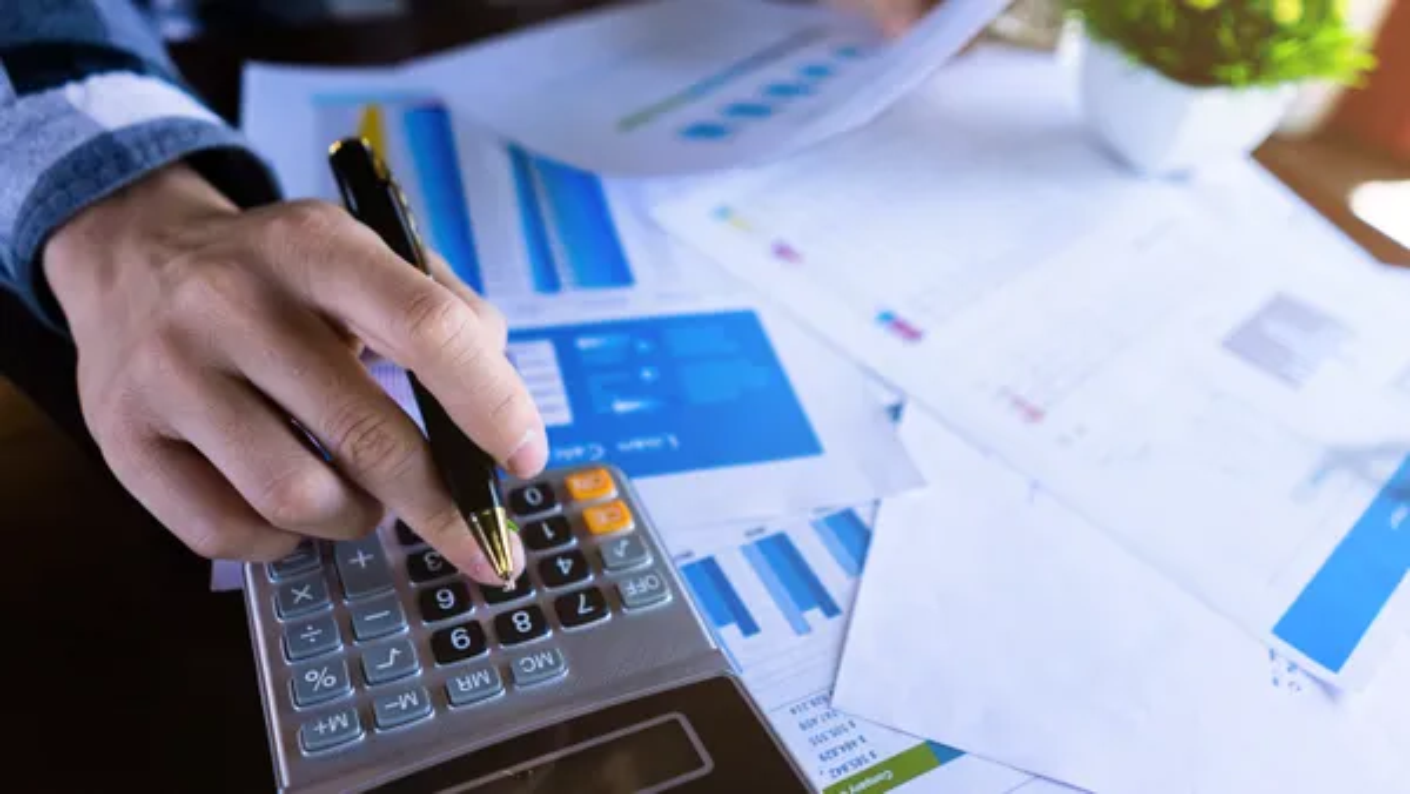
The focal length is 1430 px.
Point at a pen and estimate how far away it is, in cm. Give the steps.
Location: (442, 431)
Edges: (353, 139), (508, 586)
Size in the image = sqrt((508 - 353)^2 + (586 - 139)^2) = 473 px
True size: about 13.0 cm
Distance from the camera = focal length * true size / size in the image = 1430 * 13.0 / 473 = 39.3 cm
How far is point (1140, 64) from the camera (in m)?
0.58
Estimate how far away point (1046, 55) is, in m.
0.72
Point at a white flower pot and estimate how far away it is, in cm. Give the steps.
Location: (1171, 113)
Edges: (1079, 95), (1270, 132)
Size in the image = sqrt((1270 - 1079)^2 + (132 - 95)^2) = 195 px
True size: about 8.0 cm
Distance from the camera = focal length * true size / size in the image = 1430 * 8.0 / 195 = 58.7 cm
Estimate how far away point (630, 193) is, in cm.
59.5
